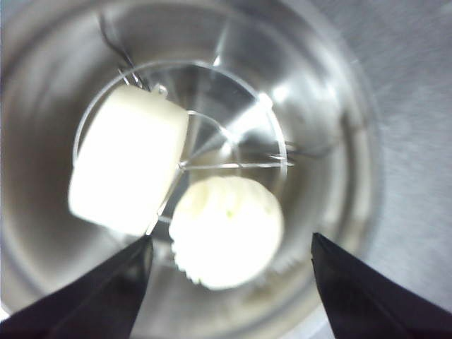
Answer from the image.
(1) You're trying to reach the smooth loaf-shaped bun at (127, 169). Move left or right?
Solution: Pretty sure it's left.
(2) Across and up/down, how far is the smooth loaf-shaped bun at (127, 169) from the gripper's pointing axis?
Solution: You'd move 1.7 inches left and 0.9 inches up.
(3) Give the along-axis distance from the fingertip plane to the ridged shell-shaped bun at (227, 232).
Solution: 0.5 inches ahead.
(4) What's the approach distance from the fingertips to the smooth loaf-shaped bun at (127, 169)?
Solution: 0.7 inches in the pointing direction.
